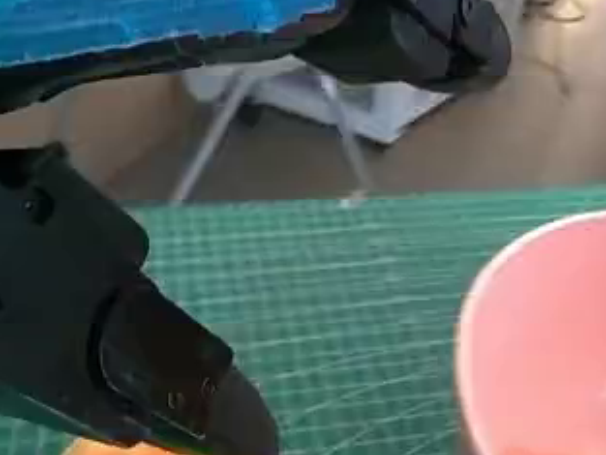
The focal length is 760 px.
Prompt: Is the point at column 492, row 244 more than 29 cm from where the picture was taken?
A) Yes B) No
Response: A)

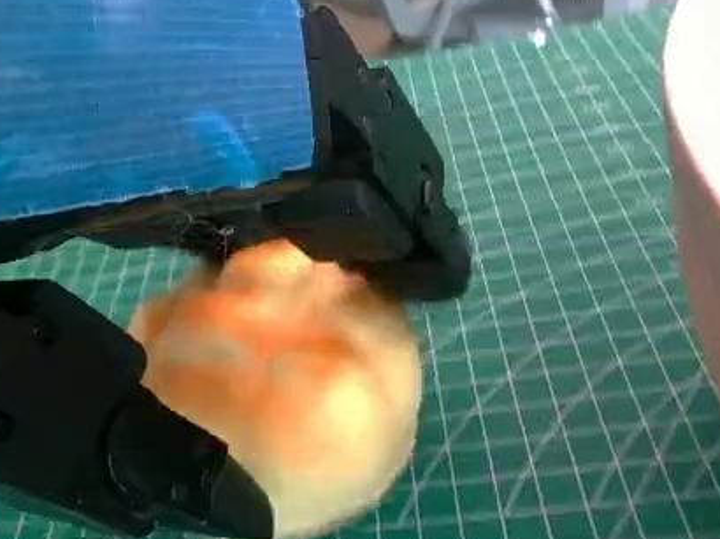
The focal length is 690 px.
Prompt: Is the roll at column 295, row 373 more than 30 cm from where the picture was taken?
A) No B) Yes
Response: A)

